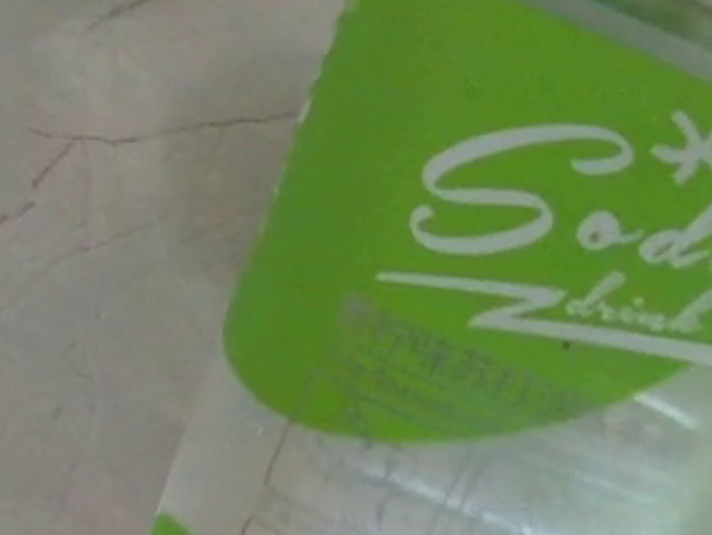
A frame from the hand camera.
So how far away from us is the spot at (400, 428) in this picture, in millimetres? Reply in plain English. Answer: In this image, the depth of the spot at (400, 428) is roughly 83 mm.
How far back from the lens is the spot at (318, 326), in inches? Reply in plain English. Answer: The range from the camera to the spot at (318, 326) is 3.3 in.
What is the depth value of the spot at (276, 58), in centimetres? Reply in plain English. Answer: The distance from the camera to the spot at (276, 58) is 13.3 cm.
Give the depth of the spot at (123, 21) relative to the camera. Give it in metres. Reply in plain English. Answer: The camera sees the spot at (123, 21) at a depth of 0.134 m.
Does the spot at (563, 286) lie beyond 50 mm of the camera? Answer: Yep.
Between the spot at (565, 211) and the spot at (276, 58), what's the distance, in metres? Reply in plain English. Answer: The vector from the spot at (565, 211) to the spot at (276, 58) has a length of 0.068 m.
